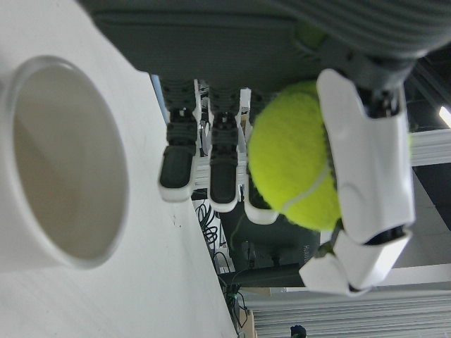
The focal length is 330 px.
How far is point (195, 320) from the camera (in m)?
0.661
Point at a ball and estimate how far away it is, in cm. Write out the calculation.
Location: (287, 148)
Opposite edges: (278, 95), (300, 225)
Size in the image = sqrt((300 - 278)^2 + (225 - 95)^2) = 132 px
True size: about 4.7 cm
Distance = focal length * true size / size in the image = 330 * 4.7 / 132 = 11.8 cm
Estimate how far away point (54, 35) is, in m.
0.290
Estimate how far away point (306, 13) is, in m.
0.065
